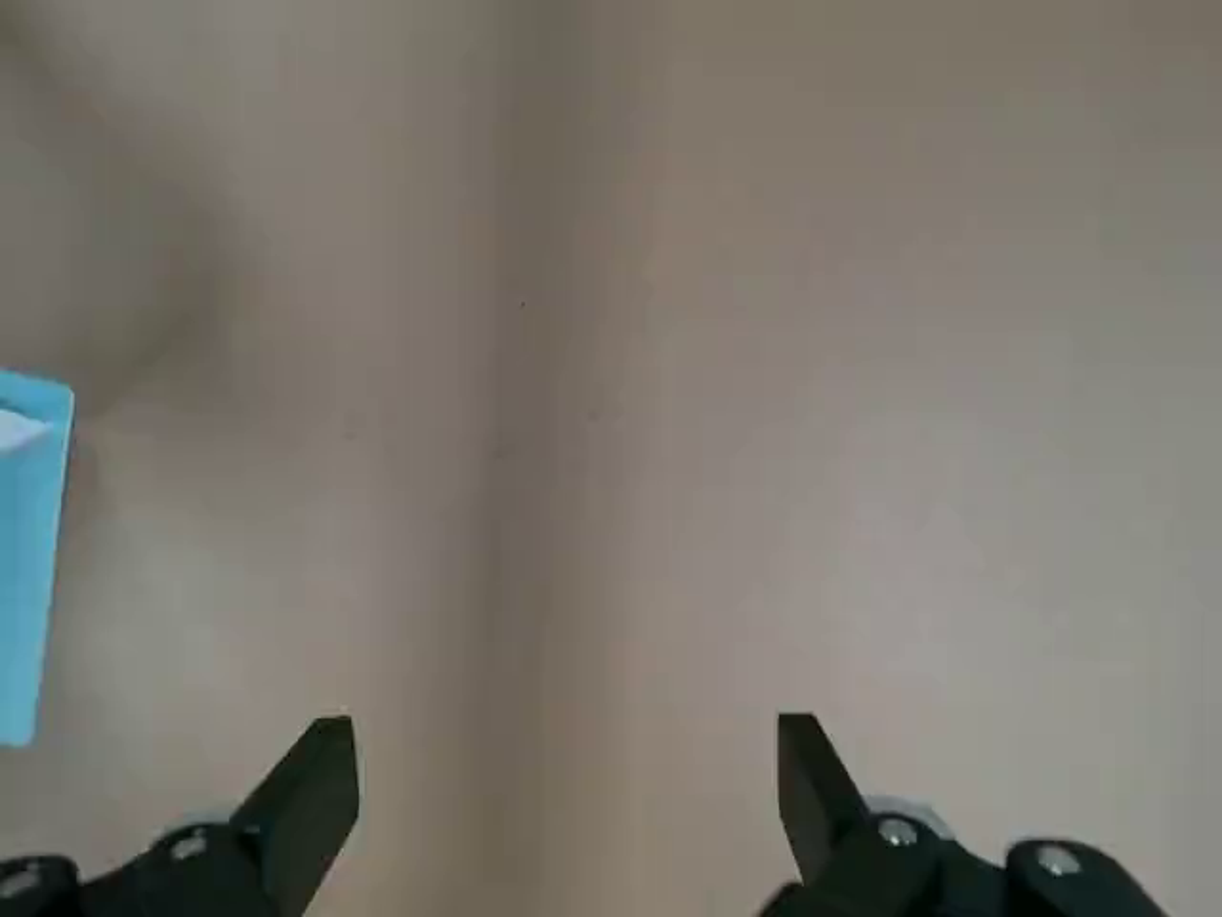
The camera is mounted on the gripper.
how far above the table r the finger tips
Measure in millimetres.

439

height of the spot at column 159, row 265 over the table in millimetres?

0

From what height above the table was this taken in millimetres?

586

